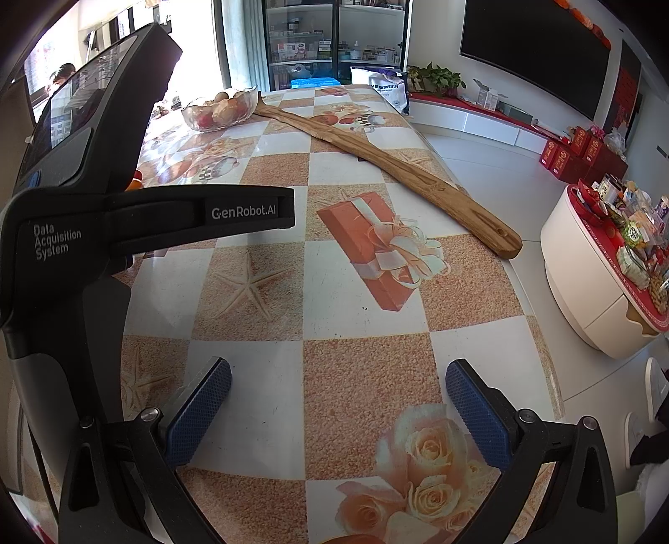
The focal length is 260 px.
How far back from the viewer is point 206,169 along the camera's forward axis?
22.5cm

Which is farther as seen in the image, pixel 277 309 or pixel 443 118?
pixel 443 118

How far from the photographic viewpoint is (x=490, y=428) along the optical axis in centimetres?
6.5

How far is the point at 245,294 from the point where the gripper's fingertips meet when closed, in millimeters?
62

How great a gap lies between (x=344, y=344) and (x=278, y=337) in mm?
32

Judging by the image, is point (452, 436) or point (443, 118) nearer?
point (452, 436)

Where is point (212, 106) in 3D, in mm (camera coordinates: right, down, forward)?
(-171, -245, 258)

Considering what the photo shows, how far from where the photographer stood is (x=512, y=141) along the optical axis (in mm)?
1576

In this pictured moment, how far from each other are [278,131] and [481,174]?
1472 mm

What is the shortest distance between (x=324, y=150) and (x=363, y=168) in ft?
0.184

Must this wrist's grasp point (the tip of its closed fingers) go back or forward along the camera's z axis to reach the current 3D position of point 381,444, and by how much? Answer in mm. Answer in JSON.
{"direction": "back", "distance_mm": 37}

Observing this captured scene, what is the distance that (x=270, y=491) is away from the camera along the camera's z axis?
7.9 centimetres

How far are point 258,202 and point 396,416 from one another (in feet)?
0.349

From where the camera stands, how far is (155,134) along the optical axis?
1.119 feet

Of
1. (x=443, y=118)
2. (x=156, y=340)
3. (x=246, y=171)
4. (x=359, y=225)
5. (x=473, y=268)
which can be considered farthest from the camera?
(x=443, y=118)

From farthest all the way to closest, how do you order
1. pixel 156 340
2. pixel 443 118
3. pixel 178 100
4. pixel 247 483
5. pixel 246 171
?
pixel 443 118 > pixel 178 100 > pixel 246 171 > pixel 156 340 > pixel 247 483

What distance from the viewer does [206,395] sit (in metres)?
0.082

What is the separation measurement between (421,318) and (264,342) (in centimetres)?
8.0

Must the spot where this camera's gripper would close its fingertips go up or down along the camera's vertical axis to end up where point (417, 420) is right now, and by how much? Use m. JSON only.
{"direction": "down", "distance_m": 0.022}

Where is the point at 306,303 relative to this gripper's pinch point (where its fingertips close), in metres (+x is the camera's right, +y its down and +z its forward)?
(-0.017, -0.027, 0.005)

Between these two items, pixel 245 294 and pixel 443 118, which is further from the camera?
pixel 443 118

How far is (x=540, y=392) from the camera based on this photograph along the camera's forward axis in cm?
9.5

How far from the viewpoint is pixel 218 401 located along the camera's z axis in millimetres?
92

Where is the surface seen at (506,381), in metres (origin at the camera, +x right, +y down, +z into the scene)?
(0.085, 0.047, 0.102)

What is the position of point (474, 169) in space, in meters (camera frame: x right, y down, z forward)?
(0.850, -0.722, 1.316)

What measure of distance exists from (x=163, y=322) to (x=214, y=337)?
0.126 feet

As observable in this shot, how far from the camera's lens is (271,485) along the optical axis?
0.265 feet
